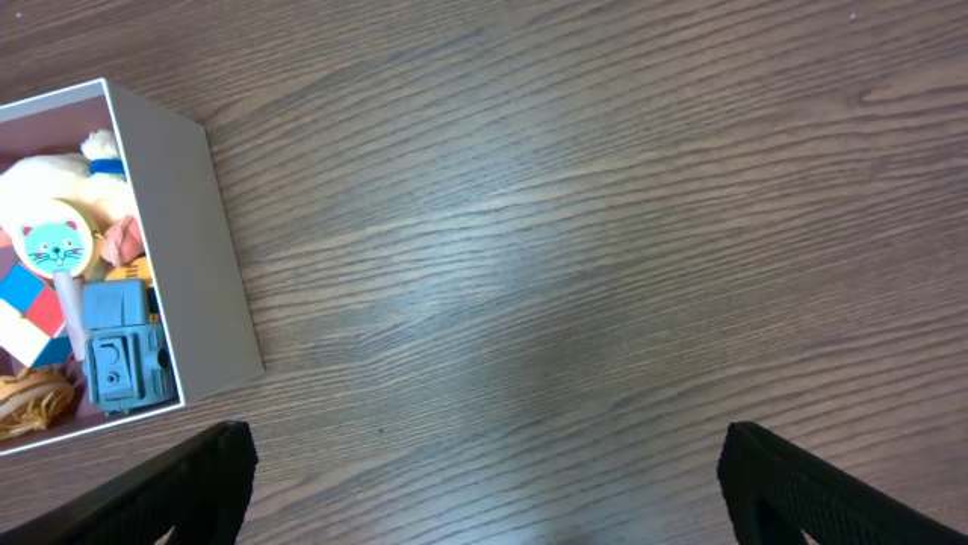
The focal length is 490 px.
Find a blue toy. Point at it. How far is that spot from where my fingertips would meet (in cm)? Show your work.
Where the fingertips would meet: at (478, 451), depth: about 9.5 cm
Blue toy: at (126, 364), depth: about 29.2 cm
Ahead = object depth - fingertip depth = 29.2 - 9.5 = 19.7 cm
Right of the fingertips: about -21.2 cm
Down from the fingertips: about 2.1 cm
Distance = sqrt(ahead^2 + right^2 + down^2) = sqrt(19.7^2 + (-21.2)^2 + 2.1^2) = 29.0 cm
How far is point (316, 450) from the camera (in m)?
0.36
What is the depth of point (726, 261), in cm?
34.5
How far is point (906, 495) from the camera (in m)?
0.34
